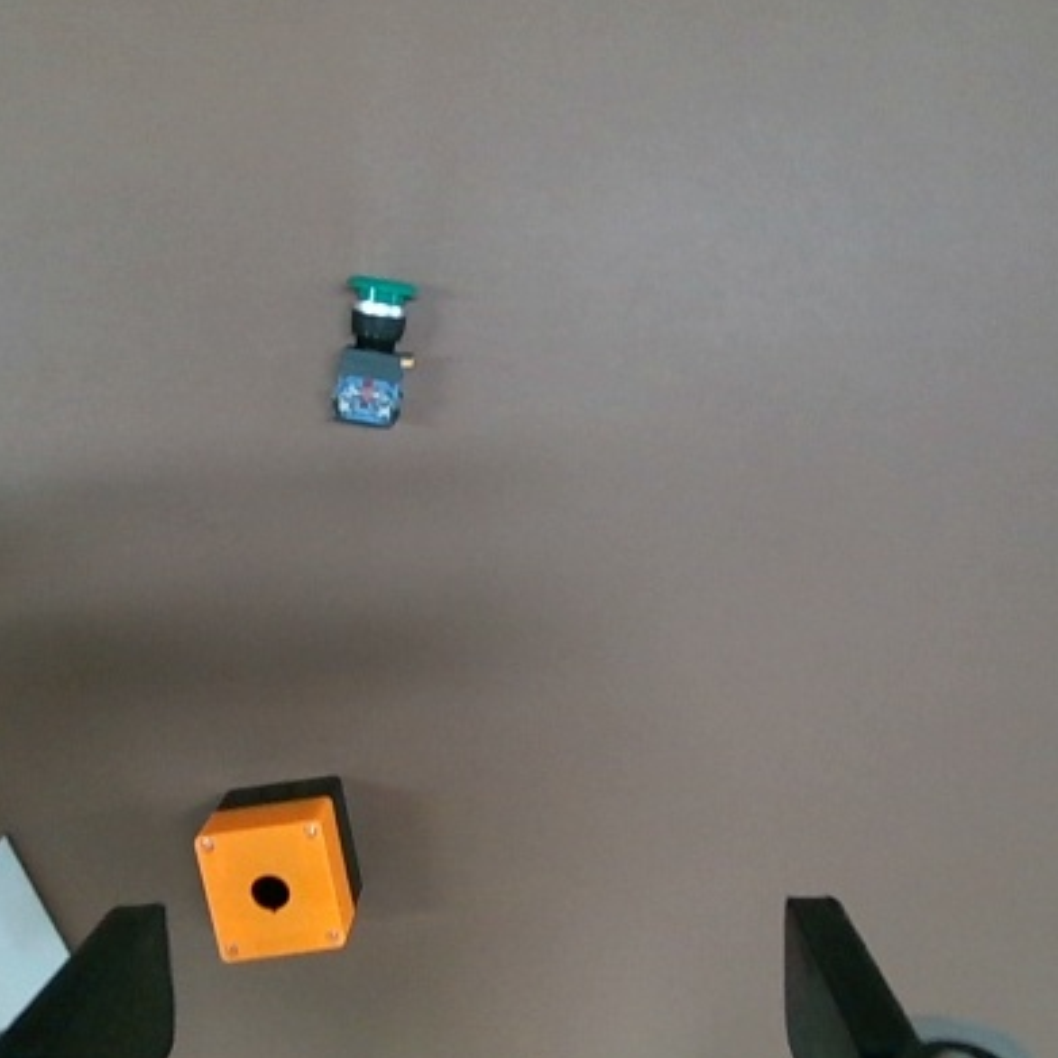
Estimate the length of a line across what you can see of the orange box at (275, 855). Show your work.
Physical span ≈ 9.9 cm
Edge pixels: (265, 785), (291, 954)
Span in pixels = √((291 - 265)² + (954 - 785)²) = 171 px
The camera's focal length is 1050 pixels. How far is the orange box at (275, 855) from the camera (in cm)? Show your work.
Distance from the camera = focal length × physical span / span in pixels = 1050 × 9.9 / 171 = 60.8 cm
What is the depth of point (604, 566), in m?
0.62
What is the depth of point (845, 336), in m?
0.59
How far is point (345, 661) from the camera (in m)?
0.63
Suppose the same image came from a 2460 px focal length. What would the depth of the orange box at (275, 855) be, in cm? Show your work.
Distance from the camera = focal length × physical span / span in pixels = 2460 × 9.9 / 171 = 142.4 cm
